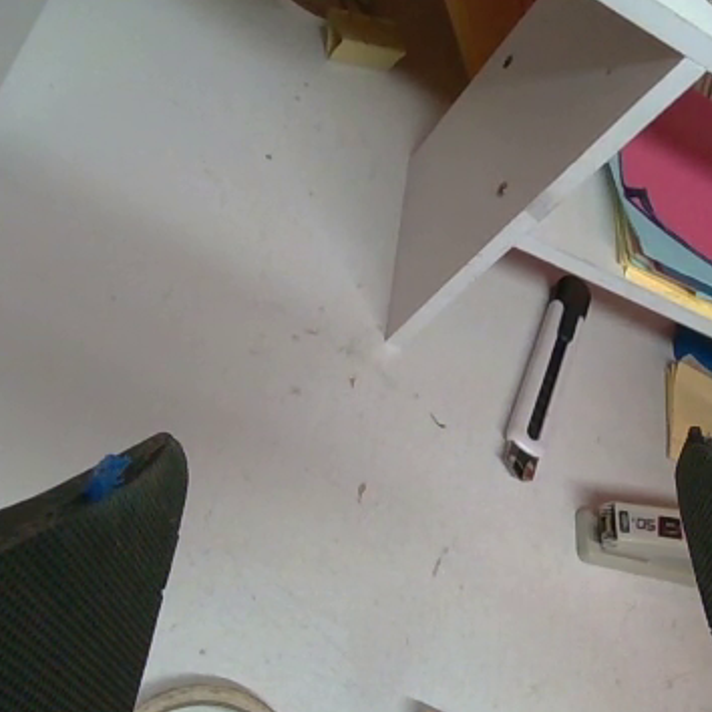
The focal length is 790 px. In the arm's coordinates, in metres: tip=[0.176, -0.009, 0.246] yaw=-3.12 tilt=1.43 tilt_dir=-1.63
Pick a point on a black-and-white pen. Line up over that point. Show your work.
Black-and-white pen: at (570, 296)
Spot straight below the gripper: (146, 651)
Gap right in the picture ≈ 0.234 m
Gap up in the picture ≈ 0.250 m
Picture right, in the arm's axes = (cos(yaw), sin(yaw)) = (cos(-3.12), sin(-3.12)) = (-1.000, -0.022)
Picture up, in the arm's axes = (-sin(yaw), cos(yaw)) = (0.022, -1.000)
Move = gap right × picture right + gap up × picture up = 0.234 × (-1.000, -0.022) + 0.250 × (0.022, -1.000) = (-0.229, -0.255) m
Target = tip + move = (0.176, -0.009) + (-0.229, -0.255) = (-0.053, -0.264) m
Length of the move = √((-0.229)² + (-0.255)²) = 0.343 m
Lined up already (within 0.02 m)? 0.343 ≥ 0.02, so no
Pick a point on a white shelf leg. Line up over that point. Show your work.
White shelf leg: at (580, 79)
Spot straight below the gripper: (146, 651)
Gap right in the picture ≈ 0.108 m
Gap up in the picture ≈ 0.226 m
Picture right, in the arm's axes = (cos(yaw), sin(yaw)) = (cos(-3.12), sin(-3.12)) = (-1.000, -0.022)
Picture up, in the arm's axes = (-sin(yaw), cos(yaw)) = (0.022, -1.000)
Move = gap right × picture right + gap up × picture up = 0.108 × (-1.000, -0.022) + 0.226 × (0.022, -1.000) = (-0.103, -0.228) m
Target = tip + move = (0.176, -0.009) + (-0.103, -0.228) = (0.073, -0.237) m
Length of the move = √((-0.103)² + (-0.228)²) = 0.250 m
Lined up already (within 0.02 m)? 0.250 ≥ 0.02, so no
